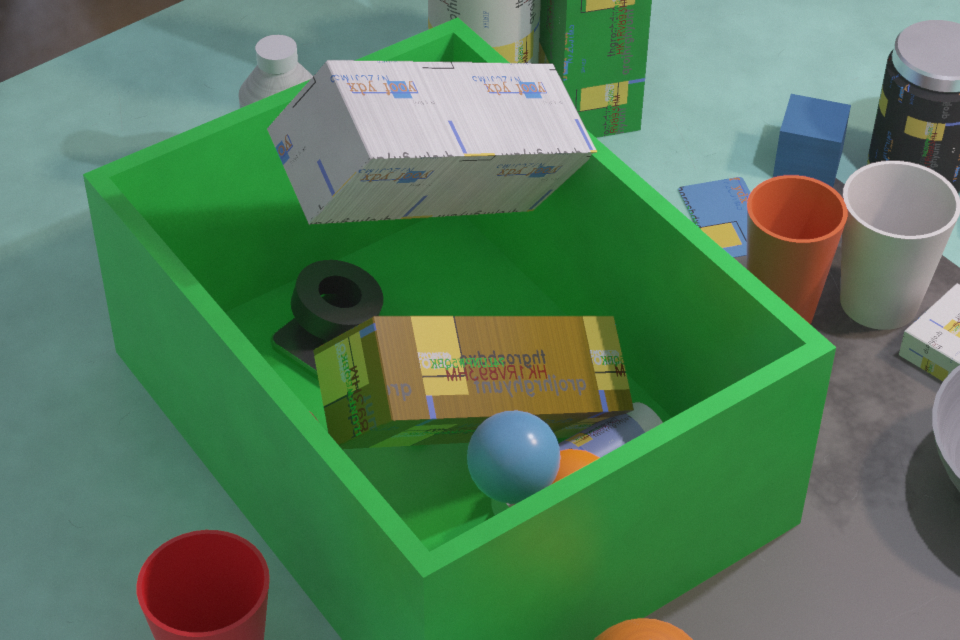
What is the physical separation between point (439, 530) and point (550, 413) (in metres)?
0.115

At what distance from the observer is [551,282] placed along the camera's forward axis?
1406 mm

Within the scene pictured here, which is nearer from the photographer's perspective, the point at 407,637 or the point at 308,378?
the point at 407,637

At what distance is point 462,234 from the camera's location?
1.467 metres

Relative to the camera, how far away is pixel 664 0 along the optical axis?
1684 mm

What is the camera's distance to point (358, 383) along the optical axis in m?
1.173

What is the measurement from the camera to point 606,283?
1.336 m

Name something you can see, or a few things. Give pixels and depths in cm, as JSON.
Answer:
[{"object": "box", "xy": [428, 139], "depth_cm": 118.1}]

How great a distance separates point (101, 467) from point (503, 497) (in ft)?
1.027

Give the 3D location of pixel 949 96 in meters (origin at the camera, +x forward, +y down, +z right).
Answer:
(1.423, -0.166, 0.348)

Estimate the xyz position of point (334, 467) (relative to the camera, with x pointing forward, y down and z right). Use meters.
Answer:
(1.087, 0.084, -0.082)

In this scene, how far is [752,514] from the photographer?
122.5 cm

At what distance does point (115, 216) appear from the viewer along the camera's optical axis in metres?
1.238

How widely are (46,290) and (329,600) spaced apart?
0.379m

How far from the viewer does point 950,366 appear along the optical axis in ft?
4.438

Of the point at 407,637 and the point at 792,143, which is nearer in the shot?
the point at 407,637

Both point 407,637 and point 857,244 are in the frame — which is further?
point 857,244

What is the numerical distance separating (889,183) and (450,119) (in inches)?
14.37
